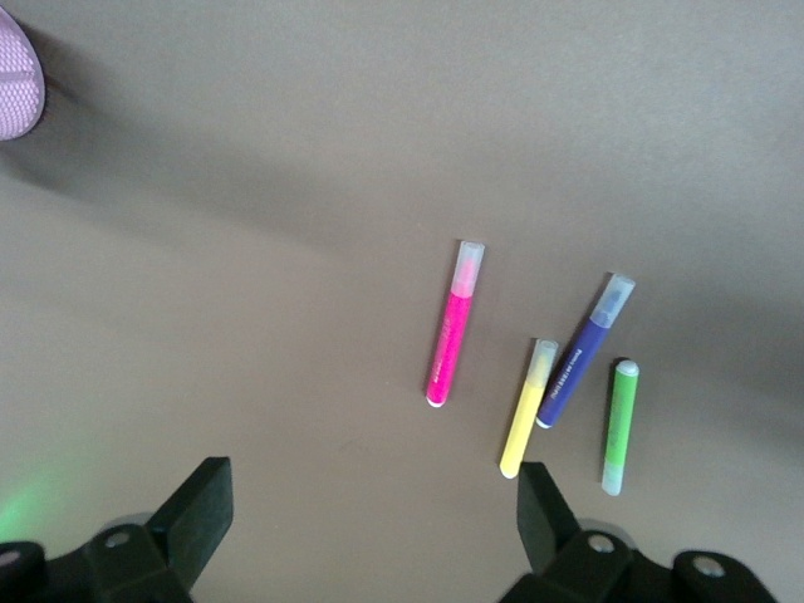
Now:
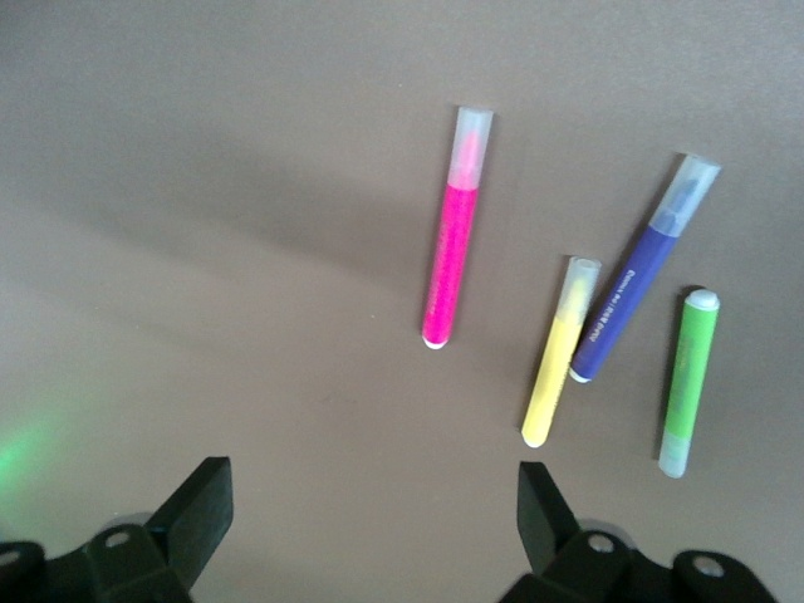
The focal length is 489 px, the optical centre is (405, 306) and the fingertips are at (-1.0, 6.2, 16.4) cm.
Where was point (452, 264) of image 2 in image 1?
[452, 347]
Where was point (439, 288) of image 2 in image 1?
[441, 363]
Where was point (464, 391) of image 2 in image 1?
[456, 437]
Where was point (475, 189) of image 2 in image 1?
[470, 296]
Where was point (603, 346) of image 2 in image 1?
[560, 401]
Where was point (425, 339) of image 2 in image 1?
[428, 400]
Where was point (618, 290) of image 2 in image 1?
[570, 363]
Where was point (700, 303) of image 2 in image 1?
[626, 370]
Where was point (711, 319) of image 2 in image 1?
[634, 381]
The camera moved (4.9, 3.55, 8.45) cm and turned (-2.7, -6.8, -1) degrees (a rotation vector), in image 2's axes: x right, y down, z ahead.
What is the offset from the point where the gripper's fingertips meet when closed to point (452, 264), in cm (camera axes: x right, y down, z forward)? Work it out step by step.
Match in image 1: (452, 347)
Lens distortion: small
Corrected for the turn = (452, 347) rotated by (2.7, 6.8, 1) degrees = (511, 326)
Parallax in y = 326 - 264 = 62 px
Pixels from centre = 326 - 306 = 20 px
Depth = (focal length * move down - pixels from centre * move ahead) / parallax = (489 * 3.55 - 20 * 8.45) / 62 = (1735.95 - 169) / 62 = 1566.95 / 62 = 25.3 cm
Right of the camera = (x - centre x) * depth / focal length = (452 - 405) * 25.3 / 489 = 2.4 cm
Down from the camera = (y - centre y) * depth / focal length = (264 - 306) * 25.3 / 489 = -2.2 cm
Offset = (right, down, depth) - fingertips = (2.4, -2.2, 25.3) - (-1.0, 6.2, 16.4) = (3.4, -8.4, 8.9) cm
Would the fingertips close on that exact spot? no
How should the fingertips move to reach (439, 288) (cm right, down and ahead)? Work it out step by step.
Match in image 1: (441, 363)
Lens distortion: small
Corrected for the turn = (441, 363) rotated by (2.7, 6.8, 1) degrees = (499, 342)
Parallax in x = 499 - 439 = 60 px
Pixels from centre = 499 - 405 = 94 px
Depth = (focal length * move right - pixels from centre * move ahead) / parallax = (489 * 4.9 - 94 * 8.45) / 60 = (2396.1 - 794.3) / 60 = 1601.8 / 60 = 26.7 cm
Right of the camera = (x - centre x) * depth / focal length = (439 - 405) * 26.7 / 489 = 1.9 cm
Down from the camera = (y - centre y) * depth / focal length = (288 - 306) * 26.7 / 489 = -1.0 cm
Offset = (right, down, depth) - fingertips = (1.9, -1.0, 26.7) - (-1.0, 6.2, 16.4) = (2.9, -7.2, 10.3) cm
Would the fingertips close on that exact spot? no
